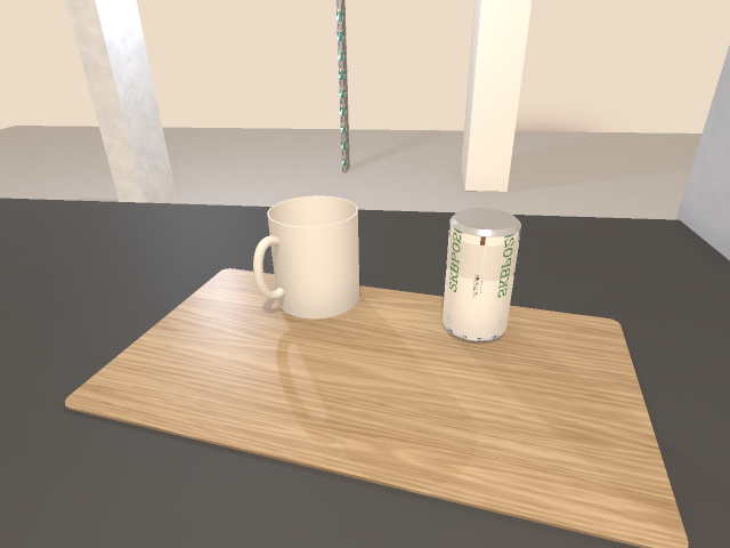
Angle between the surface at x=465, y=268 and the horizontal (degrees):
90
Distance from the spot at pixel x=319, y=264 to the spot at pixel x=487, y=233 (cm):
17
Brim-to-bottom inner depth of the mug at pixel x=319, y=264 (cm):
11
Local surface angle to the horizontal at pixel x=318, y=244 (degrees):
90
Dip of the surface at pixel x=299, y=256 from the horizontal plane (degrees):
90
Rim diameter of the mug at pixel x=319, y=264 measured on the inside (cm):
9
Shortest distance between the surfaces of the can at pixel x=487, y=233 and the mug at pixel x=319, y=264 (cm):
10
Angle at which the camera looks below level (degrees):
28
